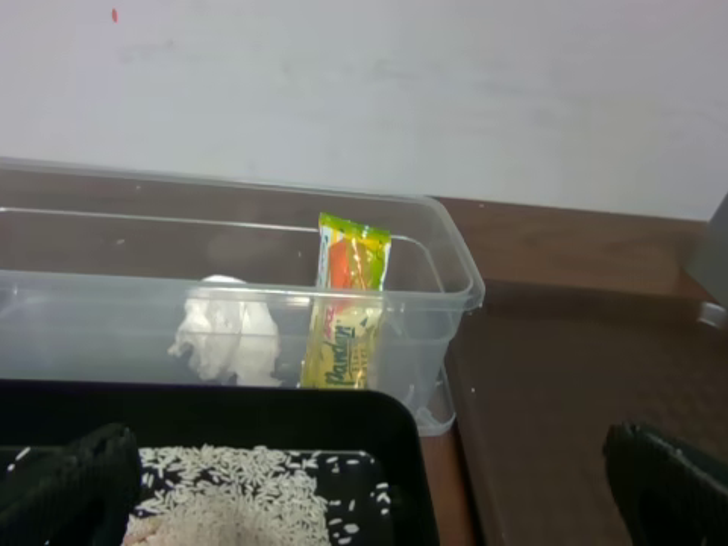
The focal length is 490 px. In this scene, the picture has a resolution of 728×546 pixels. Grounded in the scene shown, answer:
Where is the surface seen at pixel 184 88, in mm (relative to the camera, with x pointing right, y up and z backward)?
(-193, 198, -531)

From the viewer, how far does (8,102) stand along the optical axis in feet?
1.74

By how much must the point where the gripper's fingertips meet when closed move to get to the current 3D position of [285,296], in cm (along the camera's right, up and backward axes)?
(-3.8, 2.3, -14.4)

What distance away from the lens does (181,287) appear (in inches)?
9.12

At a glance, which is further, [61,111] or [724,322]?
[61,111]

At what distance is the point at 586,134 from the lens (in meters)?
0.58

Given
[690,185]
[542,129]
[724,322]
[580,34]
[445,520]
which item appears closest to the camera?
[445,520]

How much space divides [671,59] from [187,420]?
2.001ft

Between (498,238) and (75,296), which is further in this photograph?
(498,238)

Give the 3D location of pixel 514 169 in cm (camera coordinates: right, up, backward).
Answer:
(18.5, 12.7, -60.1)

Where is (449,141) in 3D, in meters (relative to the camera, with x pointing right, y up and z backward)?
(0.101, 0.154, -0.578)

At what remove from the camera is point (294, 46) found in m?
0.52

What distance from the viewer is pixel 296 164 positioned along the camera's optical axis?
1.910ft

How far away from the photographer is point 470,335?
0.39 metres

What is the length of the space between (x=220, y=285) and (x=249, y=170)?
0.38 m

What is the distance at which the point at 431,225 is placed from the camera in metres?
0.34

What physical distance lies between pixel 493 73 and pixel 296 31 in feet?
0.71

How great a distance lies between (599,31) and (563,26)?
0.04m

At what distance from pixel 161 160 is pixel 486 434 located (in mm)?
469

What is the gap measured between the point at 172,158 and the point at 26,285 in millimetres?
379

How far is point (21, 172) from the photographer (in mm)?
317

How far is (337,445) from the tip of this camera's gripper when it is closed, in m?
0.20

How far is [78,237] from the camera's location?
13.57 inches

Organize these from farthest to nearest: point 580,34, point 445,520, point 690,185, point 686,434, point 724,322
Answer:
point 690,185
point 580,34
point 724,322
point 686,434
point 445,520

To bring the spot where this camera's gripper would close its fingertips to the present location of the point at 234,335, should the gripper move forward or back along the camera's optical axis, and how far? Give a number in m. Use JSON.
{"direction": "forward", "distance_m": 0.156}

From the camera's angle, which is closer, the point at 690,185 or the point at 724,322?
the point at 724,322

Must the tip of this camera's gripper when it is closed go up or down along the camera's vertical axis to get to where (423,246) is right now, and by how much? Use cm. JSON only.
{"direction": "up", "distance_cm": 5.2}
